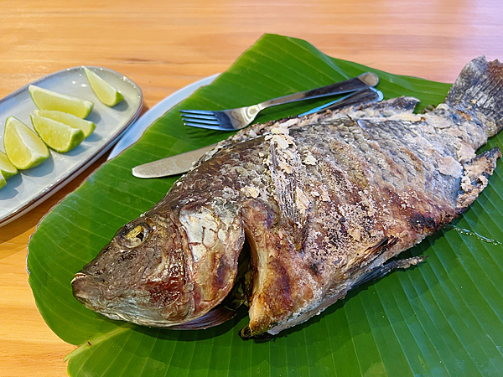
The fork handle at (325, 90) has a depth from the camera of 34.8 cm.
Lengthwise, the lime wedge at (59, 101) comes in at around 5.8 cm.
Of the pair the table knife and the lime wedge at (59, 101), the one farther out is the lime wedge.
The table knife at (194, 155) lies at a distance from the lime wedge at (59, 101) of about 15.5 cm.
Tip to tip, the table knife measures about 19.3 cm.
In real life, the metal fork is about 16.5 cm long.
